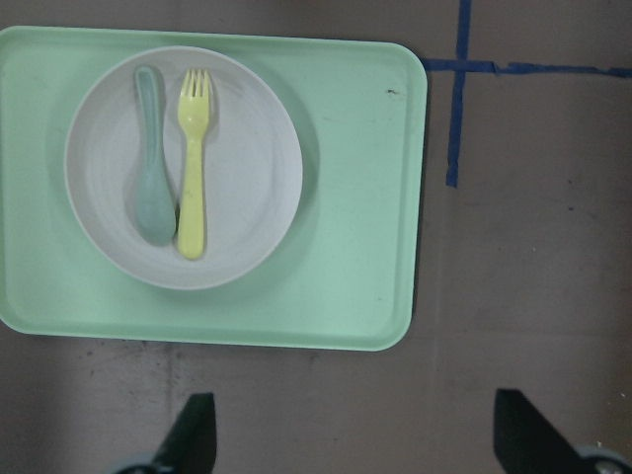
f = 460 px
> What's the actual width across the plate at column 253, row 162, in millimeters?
199 millimeters.
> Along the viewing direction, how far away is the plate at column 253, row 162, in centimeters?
40.2 centimeters.
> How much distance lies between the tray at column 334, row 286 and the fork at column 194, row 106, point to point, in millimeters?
197 millimeters.
